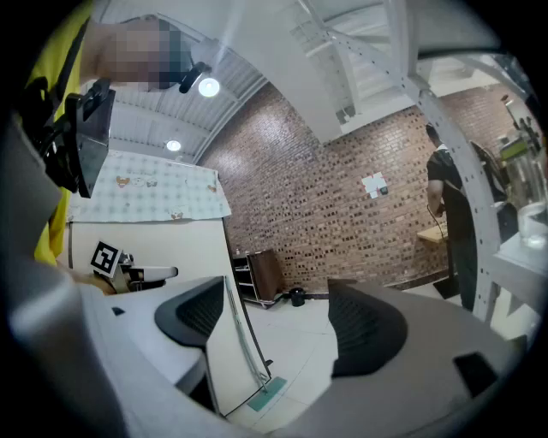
Query: does the spot at (284, 264) exceed 4 ft in distance from the camera
Answer yes or no.
Result: yes
Query: The spot at (347, 212) is how far from the camera in feet? Leave out the unit.
Result: 5.6
Query: Which has the larger distance to the camera, the spot at (334, 117) or the spot at (325, 182)?
Result: spot at (325, 182)
Query: Quick one: the spot at (361, 118) or the spot at (314, 110), which is farther out from the camera?
Result: spot at (361, 118)
Query: For this image, determine the depth of the spot at (278, 192). I need it in feet. Leave out the unit.
Result: 7.6
Query: Give an estimate of the distance between the spot at (347, 212) and the spot at (361, 118). I need it in feet. Leave out the unit.
Result: 4.7
